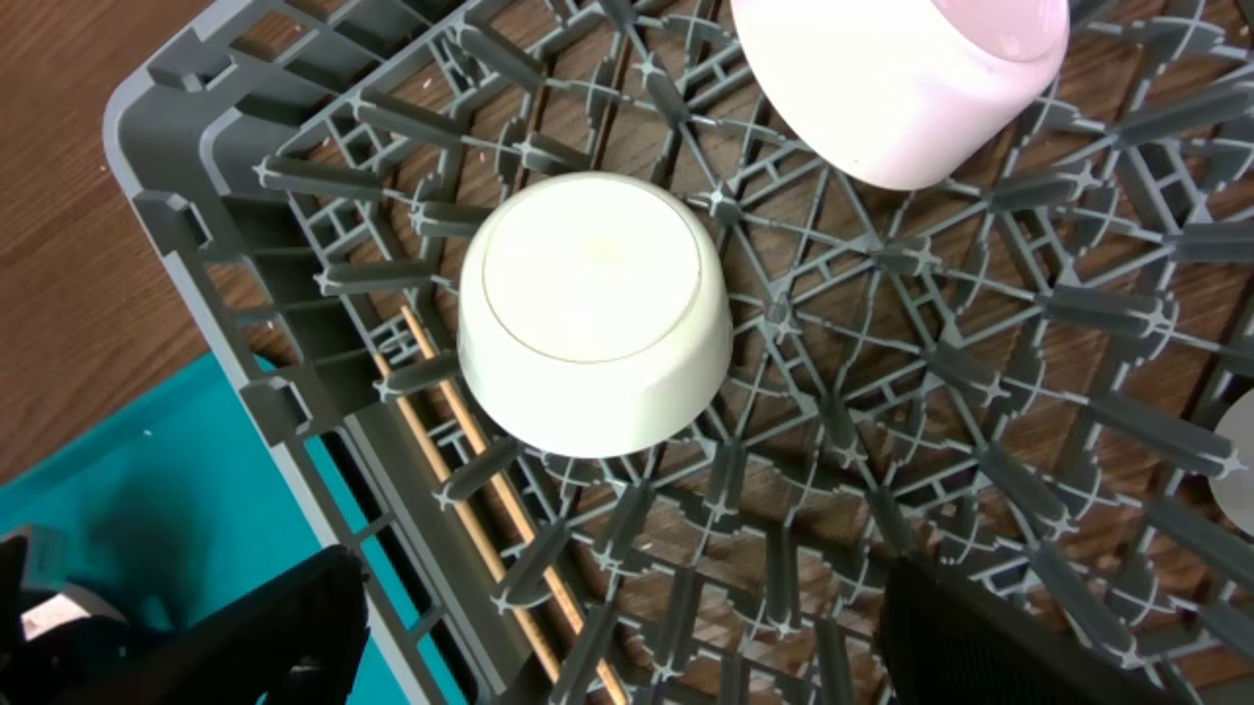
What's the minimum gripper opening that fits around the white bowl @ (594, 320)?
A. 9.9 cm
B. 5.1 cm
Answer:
A
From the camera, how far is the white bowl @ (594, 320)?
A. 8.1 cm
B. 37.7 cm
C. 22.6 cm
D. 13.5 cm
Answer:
C
